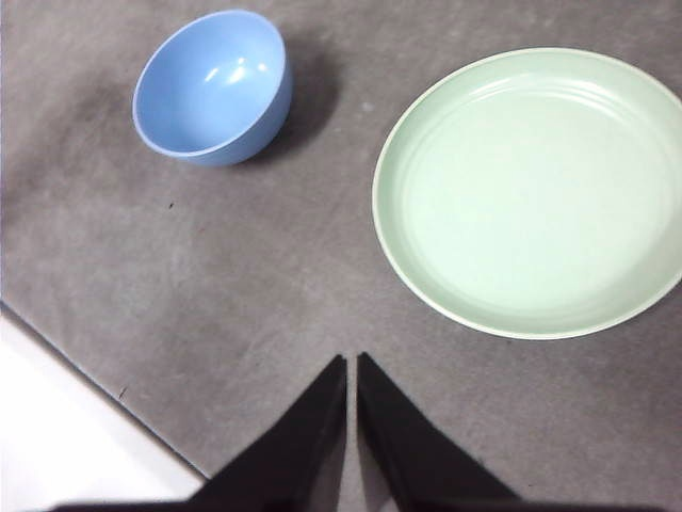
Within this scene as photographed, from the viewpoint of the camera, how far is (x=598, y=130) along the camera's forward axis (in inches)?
12.62

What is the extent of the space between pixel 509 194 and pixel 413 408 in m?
0.262

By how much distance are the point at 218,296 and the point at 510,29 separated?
30.7cm

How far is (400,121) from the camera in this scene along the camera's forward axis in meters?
0.346

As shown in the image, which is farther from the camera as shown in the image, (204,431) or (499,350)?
(204,431)

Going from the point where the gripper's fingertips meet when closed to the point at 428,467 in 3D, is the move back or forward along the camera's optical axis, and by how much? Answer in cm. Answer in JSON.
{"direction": "back", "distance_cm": 5.0}

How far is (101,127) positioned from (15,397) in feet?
0.853

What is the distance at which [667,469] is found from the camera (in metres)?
0.255

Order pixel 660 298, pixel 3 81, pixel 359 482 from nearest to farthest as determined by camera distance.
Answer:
pixel 660 298
pixel 359 482
pixel 3 81

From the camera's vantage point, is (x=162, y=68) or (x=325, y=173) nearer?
(x=325, y=173)

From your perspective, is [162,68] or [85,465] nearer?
[85,465]

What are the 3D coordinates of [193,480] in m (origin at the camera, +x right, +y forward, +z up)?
(-0.107, 0.331, -0.155)

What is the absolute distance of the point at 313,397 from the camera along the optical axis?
3.84 inches

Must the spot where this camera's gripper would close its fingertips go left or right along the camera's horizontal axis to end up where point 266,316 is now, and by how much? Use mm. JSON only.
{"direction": "left", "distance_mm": 62}

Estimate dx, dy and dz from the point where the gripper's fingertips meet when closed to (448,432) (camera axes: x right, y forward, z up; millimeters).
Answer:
(59, 170, -79)

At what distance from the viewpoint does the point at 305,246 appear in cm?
36.6

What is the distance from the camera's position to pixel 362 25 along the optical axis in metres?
0.422

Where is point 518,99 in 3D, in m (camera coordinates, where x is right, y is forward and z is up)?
(0.121, 0.345, 0.111)

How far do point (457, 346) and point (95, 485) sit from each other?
0.281 metres

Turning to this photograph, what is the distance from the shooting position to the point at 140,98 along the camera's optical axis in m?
0.392

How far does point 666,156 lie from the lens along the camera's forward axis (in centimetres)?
29.7

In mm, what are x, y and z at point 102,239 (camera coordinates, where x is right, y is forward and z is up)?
(-220, 430, 13)

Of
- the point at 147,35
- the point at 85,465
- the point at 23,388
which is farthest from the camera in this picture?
the point at 147,35

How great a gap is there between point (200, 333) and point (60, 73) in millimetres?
368

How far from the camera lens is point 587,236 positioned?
30.1cm

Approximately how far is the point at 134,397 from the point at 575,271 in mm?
325

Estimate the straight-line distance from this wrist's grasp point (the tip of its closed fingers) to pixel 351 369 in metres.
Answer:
0.206
